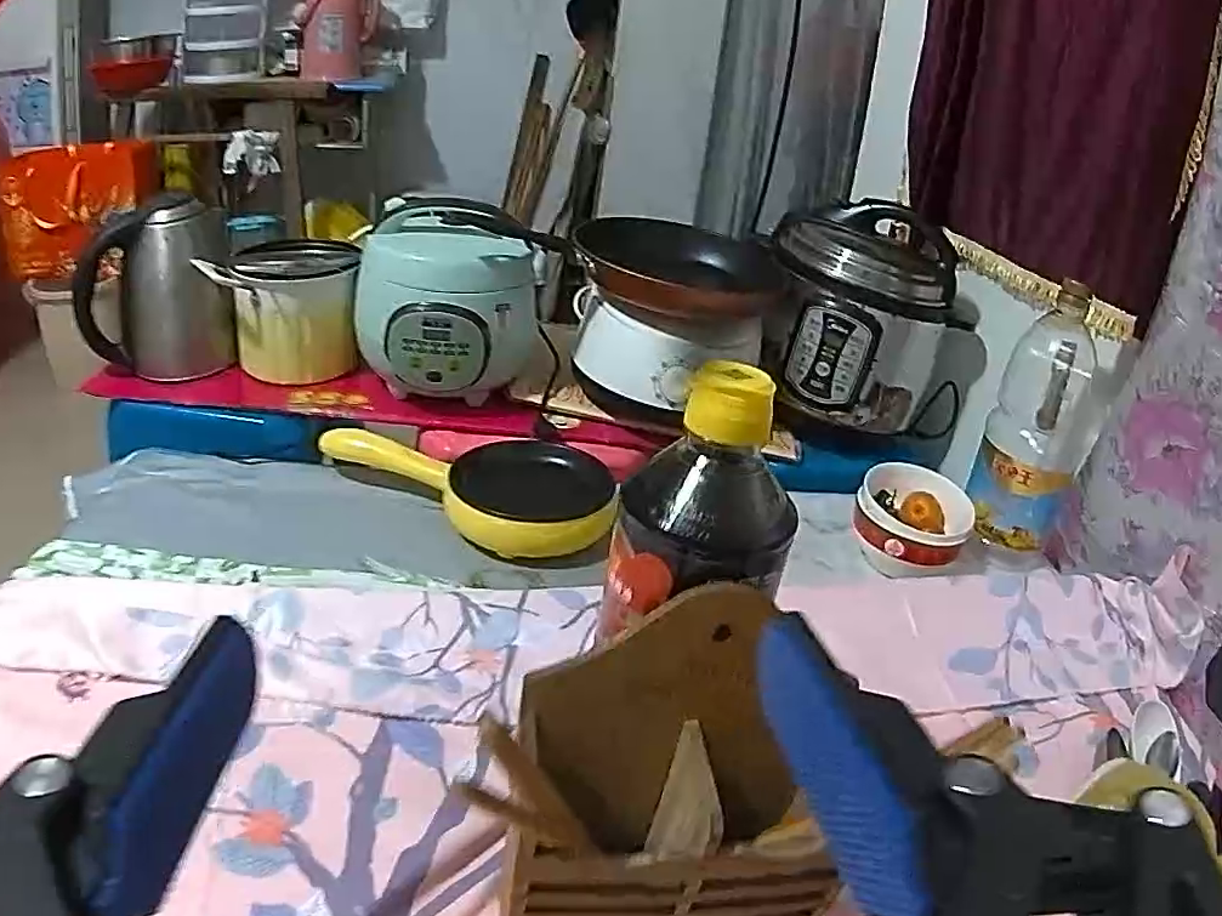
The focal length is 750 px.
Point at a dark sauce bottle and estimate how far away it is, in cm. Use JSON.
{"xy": [702, 522], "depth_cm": 27.4}
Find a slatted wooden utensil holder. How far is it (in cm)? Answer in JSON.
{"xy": [659, 900], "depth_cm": 24.7}
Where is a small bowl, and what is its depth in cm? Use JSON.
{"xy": [915, 516], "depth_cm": 63.4}
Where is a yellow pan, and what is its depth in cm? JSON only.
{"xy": [528, 493], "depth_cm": 64.3}
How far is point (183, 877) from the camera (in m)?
0.303
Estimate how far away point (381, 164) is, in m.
2.211
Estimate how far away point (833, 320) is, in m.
0.795
